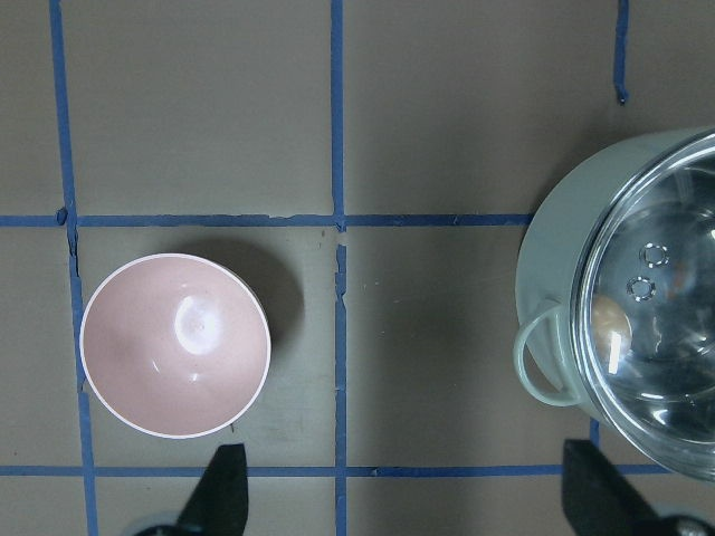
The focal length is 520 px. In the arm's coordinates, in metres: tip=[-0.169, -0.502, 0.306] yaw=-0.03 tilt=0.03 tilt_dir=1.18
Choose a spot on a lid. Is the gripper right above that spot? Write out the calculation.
Lid: at (644, 296)
Going straight down, the gripper lands at: (373, 304)
Gap right in the image ≈ 0.227 m
Gap up in the image ≈ 0.008 m
Image right, in the arm's axes = (cos(yaw), sin(yaw)) = (cos(-0.03), sin(-0.03)) = (1.000, -0.030)
Image up, in the arm's axes = (-sin(yaw), cos(yaw)) = (0.030, 1.000)
Move = gap right × image right + gap up × image up = 0.227 × (1.000, -0.030) + 0.008 × (0.030, 1.000) = (0.227, 0.001) m
Goal = tip + move = (-0.169, -0.502) + (0.227, 0.001) = (0.058, -0.501) m
Length of the move = √(0.227² + 0.001²) = 0.227 m
Lined up (within 0.02 m)? 0.227 ≥ 0.02, so no
